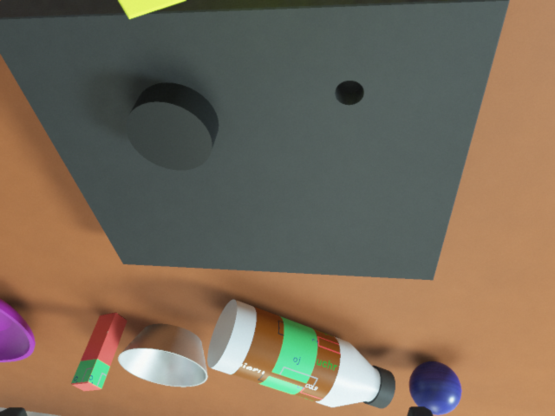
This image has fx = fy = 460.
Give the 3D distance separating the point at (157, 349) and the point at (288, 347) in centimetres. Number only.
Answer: 11
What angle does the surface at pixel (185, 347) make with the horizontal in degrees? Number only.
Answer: 67
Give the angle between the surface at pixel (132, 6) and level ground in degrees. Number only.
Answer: 0
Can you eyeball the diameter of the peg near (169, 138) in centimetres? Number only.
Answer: 4
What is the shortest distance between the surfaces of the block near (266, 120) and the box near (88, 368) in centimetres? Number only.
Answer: 11
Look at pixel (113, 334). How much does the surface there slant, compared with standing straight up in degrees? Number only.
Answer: 0
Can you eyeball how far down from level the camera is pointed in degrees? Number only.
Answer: 41
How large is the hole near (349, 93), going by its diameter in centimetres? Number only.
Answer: 1
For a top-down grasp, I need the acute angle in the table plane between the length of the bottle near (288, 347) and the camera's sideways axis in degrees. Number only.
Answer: 28
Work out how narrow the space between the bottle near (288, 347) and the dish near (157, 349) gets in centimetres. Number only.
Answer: 3
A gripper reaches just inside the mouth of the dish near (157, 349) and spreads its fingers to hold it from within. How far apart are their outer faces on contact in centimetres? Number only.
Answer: 7
